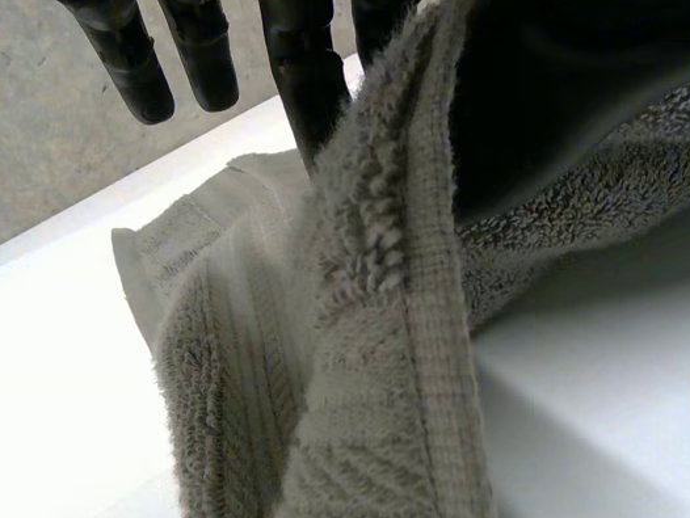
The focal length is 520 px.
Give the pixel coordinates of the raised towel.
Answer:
[367,328]

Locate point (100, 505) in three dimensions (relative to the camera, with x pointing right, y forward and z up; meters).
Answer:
(-0.101, 0.218, -0.103)

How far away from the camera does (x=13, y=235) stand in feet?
2.035

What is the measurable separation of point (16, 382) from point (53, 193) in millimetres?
377

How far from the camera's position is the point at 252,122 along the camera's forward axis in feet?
2.083

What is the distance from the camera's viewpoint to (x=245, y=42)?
66.5cm

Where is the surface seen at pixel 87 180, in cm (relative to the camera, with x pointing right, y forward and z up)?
(-31.4, 63.7, 9.6)

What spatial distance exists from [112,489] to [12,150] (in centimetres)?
51.4

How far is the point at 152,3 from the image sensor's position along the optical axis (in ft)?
1.988

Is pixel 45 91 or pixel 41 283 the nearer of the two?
pixel 41 283

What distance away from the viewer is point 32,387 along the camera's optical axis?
0.306m

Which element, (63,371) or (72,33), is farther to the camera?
(72,33)

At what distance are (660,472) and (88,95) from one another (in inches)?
25.96

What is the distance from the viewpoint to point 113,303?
35.6cm

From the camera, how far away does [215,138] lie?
2.106 feet

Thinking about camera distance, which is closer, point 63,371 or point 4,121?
point 63,371

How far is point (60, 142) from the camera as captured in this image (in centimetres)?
61.3

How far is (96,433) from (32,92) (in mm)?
485
